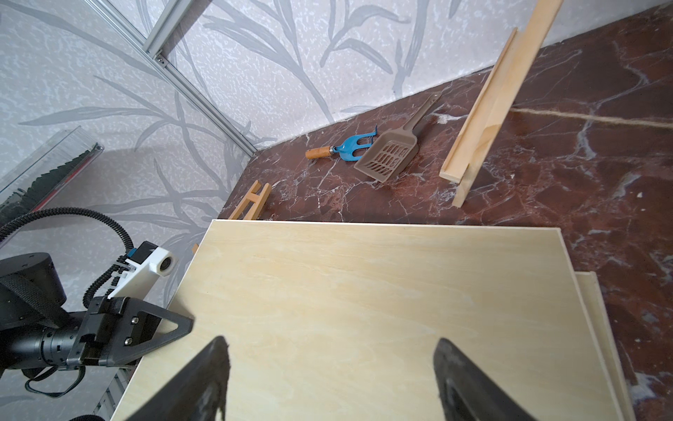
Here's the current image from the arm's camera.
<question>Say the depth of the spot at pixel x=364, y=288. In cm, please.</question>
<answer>Roughly 25.9 cm.</answer>
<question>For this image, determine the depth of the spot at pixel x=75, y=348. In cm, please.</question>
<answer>Roughly 24.8 cm.</answer>
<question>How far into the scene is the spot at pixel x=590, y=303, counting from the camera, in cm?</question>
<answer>Roughly 20.1 cm.</answer>
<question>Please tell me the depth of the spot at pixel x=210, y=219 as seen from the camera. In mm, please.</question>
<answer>Roughly 816 mm.</answer>
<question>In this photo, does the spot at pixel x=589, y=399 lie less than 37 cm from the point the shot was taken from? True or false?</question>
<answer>True.</answer>
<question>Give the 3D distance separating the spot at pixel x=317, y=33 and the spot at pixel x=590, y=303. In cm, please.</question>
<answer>Roughly 59.1 cm.</answer>
